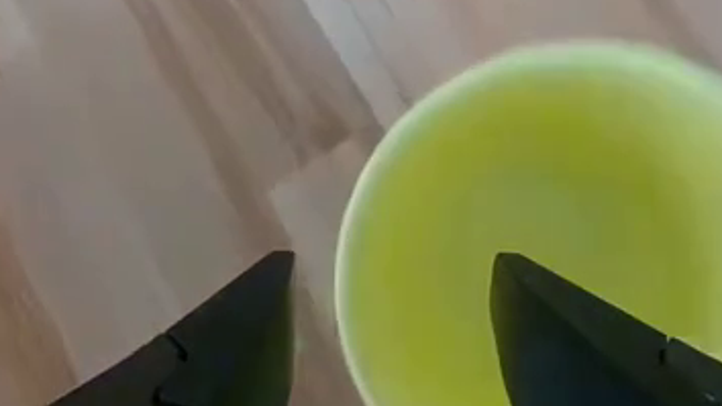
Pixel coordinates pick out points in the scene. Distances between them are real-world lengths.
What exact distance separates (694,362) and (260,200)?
0.533 feet

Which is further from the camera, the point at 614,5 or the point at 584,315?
the point at 614,5

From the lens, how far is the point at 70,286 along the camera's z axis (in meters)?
0.226

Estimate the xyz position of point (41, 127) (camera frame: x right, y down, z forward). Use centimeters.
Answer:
(-11.2, -2.7, 22.8)

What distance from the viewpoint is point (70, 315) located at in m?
0.226

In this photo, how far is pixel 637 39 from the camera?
0.201 m

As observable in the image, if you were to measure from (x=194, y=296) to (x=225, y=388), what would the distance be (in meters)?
0.163

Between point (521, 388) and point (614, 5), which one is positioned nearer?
point (521, 388)

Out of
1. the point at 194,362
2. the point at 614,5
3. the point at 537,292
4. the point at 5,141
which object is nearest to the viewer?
the point at 194,362

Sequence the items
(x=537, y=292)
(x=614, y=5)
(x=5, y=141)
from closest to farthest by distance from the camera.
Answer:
(x=537, y=292), (x=614, y=5), (x=5, y=141)

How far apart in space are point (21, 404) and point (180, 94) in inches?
4.76

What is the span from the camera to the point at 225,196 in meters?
0.219

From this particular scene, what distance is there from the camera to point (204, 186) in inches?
8.65

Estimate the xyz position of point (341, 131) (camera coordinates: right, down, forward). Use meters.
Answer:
(-0.006, -0.023, 0.213)

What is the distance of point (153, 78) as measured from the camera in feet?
0.730

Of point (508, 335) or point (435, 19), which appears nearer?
point (508, 335)

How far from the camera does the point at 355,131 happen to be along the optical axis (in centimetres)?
21.3

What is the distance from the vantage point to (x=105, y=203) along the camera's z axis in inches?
8.85

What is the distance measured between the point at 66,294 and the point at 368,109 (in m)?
0.122

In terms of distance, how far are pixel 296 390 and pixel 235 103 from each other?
9.6 cm

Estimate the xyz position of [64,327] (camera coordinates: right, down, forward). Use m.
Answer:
(-0.102, 0.043, 0.226)

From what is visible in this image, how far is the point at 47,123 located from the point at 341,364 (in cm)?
13.1

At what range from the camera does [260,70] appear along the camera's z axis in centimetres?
21.7
